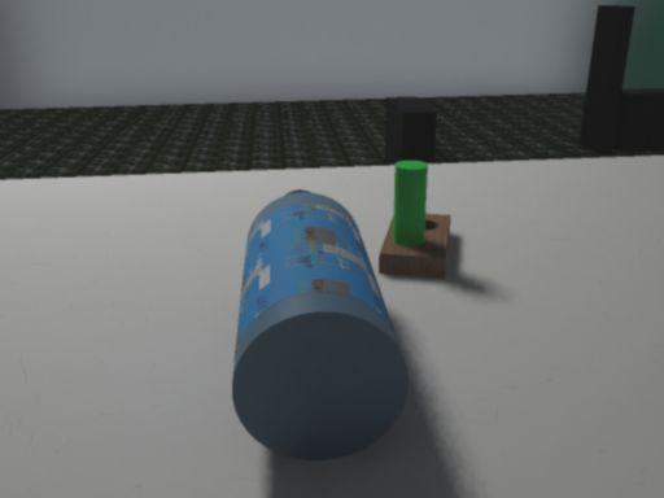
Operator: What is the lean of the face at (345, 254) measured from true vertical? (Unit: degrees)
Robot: About 62°.
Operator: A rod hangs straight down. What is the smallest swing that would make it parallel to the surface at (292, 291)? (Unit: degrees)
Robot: About 74°.
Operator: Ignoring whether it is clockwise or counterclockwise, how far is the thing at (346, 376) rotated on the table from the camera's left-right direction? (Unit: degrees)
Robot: About 85°.
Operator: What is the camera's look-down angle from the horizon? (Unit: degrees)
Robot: About 23°.
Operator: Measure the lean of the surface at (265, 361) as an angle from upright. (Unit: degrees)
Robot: About 0°.
